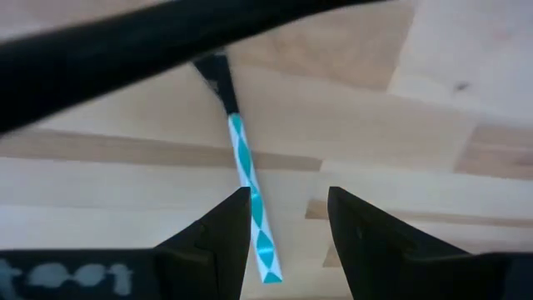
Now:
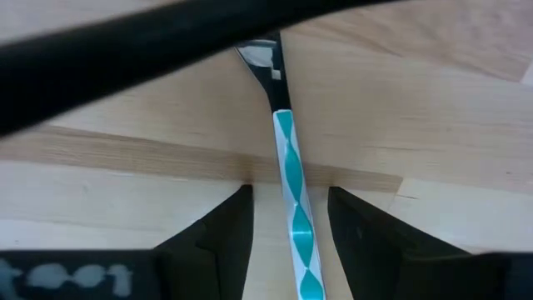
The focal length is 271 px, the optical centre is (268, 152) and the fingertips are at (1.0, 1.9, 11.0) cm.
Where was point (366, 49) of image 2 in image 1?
[285, 74]
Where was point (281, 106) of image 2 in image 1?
[233, 110]
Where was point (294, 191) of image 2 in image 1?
[246, 173]
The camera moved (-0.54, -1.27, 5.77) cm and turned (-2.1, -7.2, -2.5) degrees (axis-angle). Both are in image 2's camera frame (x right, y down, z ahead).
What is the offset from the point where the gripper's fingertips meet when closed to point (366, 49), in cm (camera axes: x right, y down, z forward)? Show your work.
Same point in image 1: (285, 74)
Lens distortion: small
With the camera's turn undone = (285, 74) rotated by (2.1, 7.2, 2.5) degrees = (324, 63)
Disparity in x = 324 - 366 = -42 px
Pixels from centre = 324 - 268 = 56 px
Depth = (focal length · move right - pixels from centre · move ahead) / disparity = (271 · (-0.54) - 56 · 5.77) / (-42) = (-146.34 - 323.12) / (-42) = -469.46 / (-42) = 11.2 cm
Right of the camera = (x - centre x) · depth / focal length = (366 - 268) · 11.2 / 271 = 4.1 cm
Down from the camera = (y - centre y) · depth / focal length = (49 - 152) · 11.2 / 271 = -4.3 cm
From the fingertips = (right, down, depth) - fingertips = (4.1, -4.3, 11.2) - (1.0, 1.9, 11.0) = (3.1, -6.2, 0.2) cm
If I closed now, would that point be between the fingertips? no
